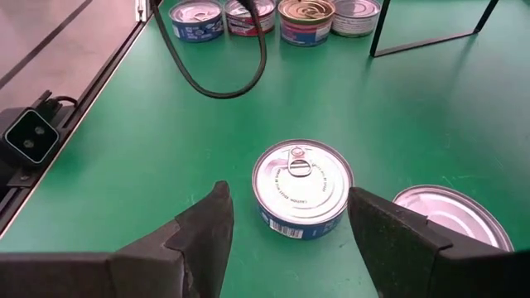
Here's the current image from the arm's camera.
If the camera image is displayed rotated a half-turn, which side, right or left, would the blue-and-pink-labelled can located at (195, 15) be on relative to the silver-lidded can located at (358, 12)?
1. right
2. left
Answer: 1.
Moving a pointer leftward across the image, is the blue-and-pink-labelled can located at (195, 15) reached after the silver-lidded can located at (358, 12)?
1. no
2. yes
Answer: 2.
